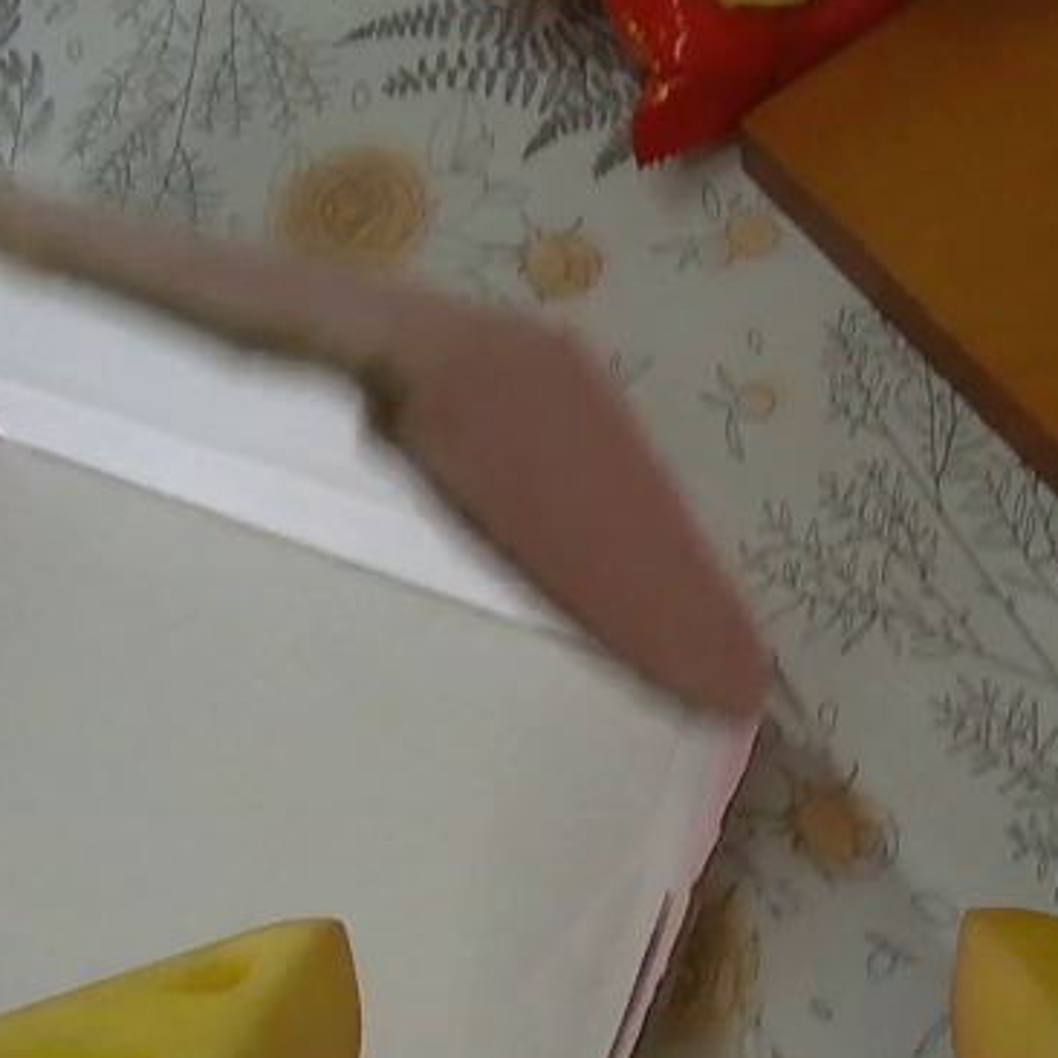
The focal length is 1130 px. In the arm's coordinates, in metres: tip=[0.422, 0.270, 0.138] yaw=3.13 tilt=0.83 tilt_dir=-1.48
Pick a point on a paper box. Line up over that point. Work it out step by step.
Paper box: pixel (108, 672)
Spot straight below the gripper: (725, 981)
Gap right in the image: about -0.131 m
Gap up in the image: about 0.064 m
Image right, in the arm's axes = (cos(yaw), sin(yaw)) = (cos(3.13), sin(3.13)) = (-1.000, 0.012)
Image up, in the arm's axes = (-sin(yaw), cos(yaw)) = (-0.012, -1.000)
Move = gap right * image right + gap up * image up = -0.131 * (-1.000, 0.012) + 0.064 * (-0.012, -1.000) = (0.130, -0.066) m
Target = tip + move = (0.422, 0.270) + (0.130, -0.066) = (0.552, 0.204) m
Length of the move = sqrt(0.130^2 + (-0.066)^2) = 0.146 m
Already lined up (within 0.02 m)? 0.146 >= 0.02, so no
